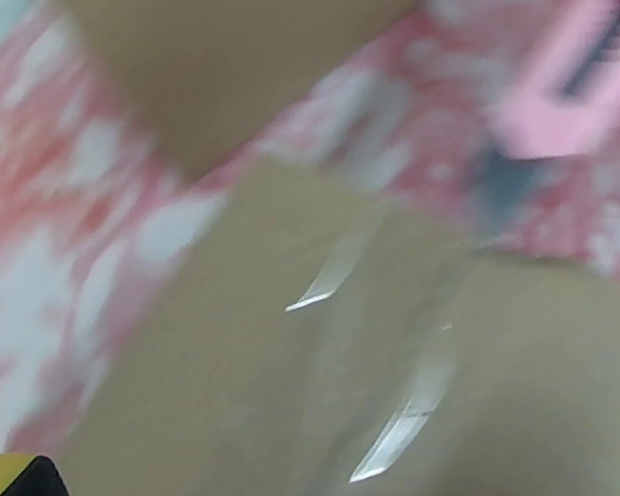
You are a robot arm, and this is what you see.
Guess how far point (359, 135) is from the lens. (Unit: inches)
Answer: 14.9 in
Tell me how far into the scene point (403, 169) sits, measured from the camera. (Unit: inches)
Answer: 14.3 in
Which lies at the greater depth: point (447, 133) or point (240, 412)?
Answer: Point (447, 133)
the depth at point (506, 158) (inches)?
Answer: 6.4 in
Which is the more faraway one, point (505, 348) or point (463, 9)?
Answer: Point (463, 9)
